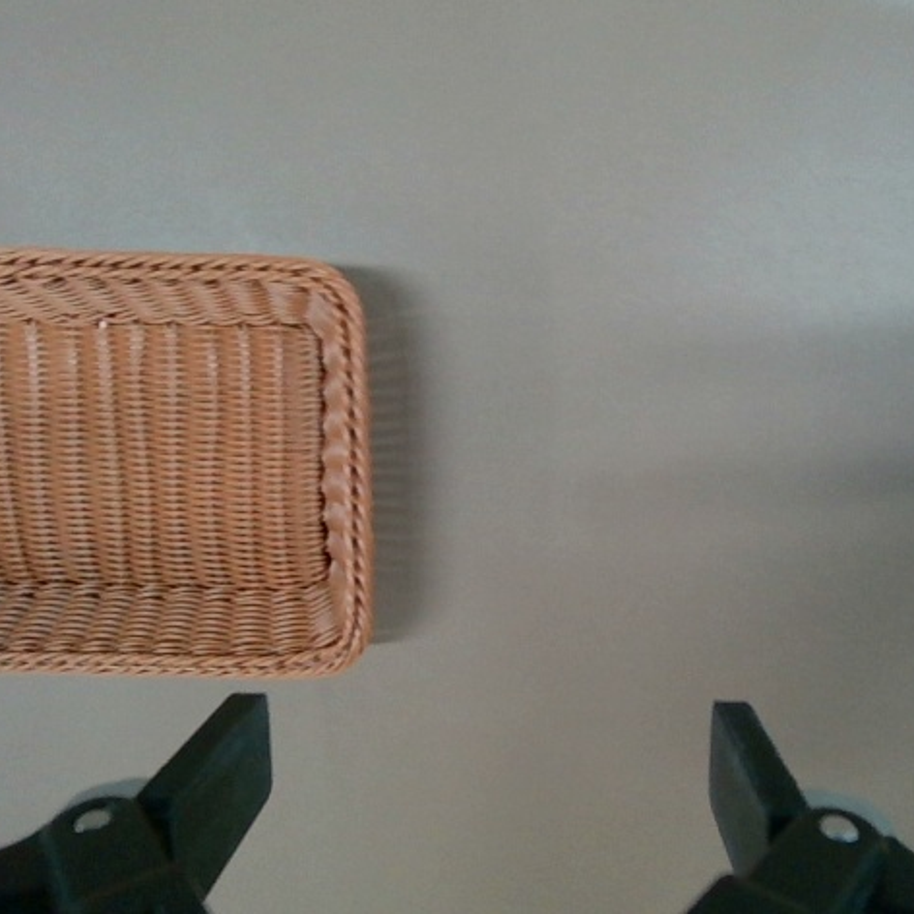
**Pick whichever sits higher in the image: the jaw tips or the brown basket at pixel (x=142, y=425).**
the brown basket at pixel (x=142, y=425)

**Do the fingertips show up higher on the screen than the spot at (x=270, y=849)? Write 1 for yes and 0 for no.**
1

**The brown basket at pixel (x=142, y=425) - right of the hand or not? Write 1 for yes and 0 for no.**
0

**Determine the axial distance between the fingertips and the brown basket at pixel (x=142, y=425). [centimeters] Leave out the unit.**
31.7

